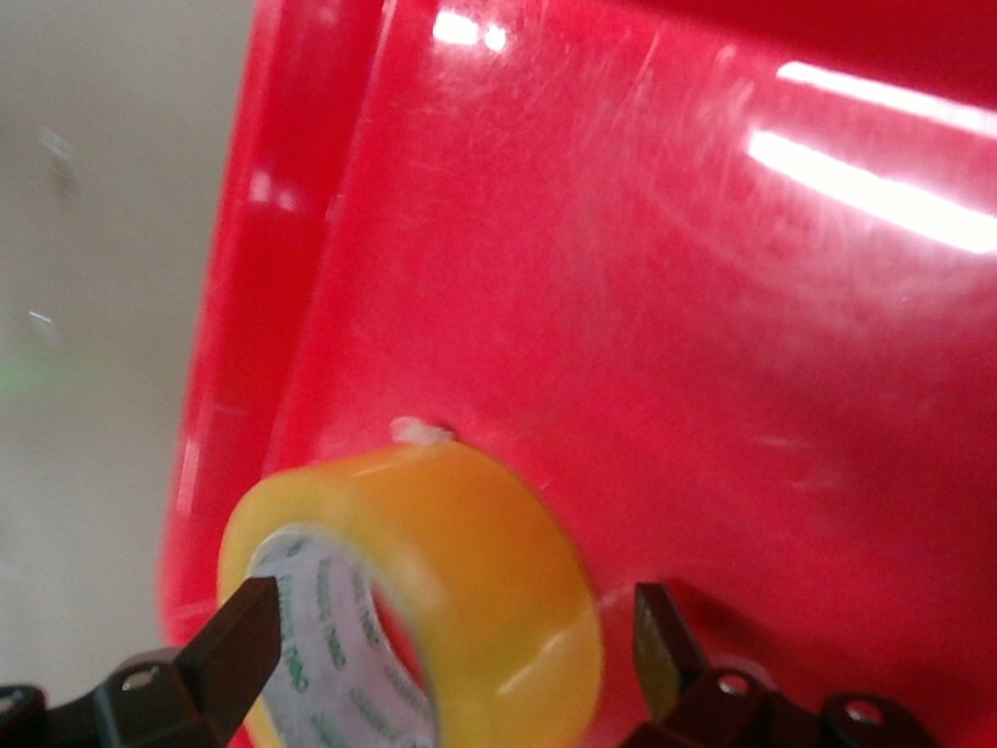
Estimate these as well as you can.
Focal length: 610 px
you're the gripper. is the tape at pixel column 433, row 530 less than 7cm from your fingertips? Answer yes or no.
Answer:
yes
